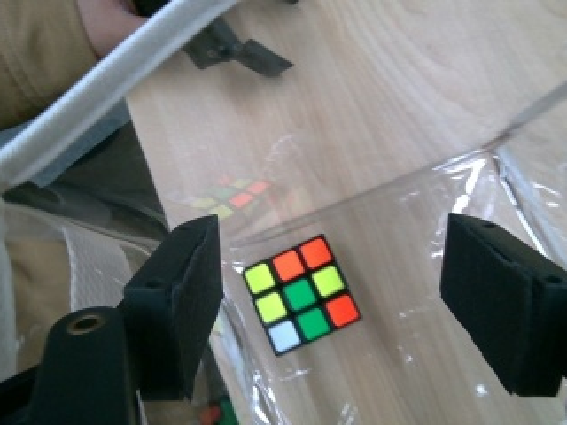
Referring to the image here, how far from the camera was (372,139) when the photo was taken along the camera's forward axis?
0.976 ft

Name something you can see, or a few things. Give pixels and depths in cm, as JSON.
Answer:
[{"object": "square cube", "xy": [300, 293], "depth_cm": 22.8}]

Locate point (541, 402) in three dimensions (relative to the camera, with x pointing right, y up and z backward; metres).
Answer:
(0.175, -0.129, -0.252)

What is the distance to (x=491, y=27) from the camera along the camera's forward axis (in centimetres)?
29.9

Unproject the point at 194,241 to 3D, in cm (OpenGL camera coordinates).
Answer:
(-2.0, -0.6, -8.6)

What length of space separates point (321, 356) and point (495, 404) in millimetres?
122

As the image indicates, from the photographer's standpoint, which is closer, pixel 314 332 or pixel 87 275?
pixel 87 275

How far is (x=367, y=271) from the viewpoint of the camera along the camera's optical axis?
28.2 cm

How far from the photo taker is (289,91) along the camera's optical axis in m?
0.313

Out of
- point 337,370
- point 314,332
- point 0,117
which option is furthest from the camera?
point 0,117

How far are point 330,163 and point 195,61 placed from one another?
0.124 m

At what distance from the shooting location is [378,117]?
0.300m

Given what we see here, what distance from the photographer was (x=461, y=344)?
0.265 meters

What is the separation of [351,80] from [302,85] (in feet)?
0.132

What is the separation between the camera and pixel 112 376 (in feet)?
0.179

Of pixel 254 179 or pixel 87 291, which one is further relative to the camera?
pixel 254 179

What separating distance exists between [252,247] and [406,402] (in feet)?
0.511

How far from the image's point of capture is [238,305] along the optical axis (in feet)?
0.949
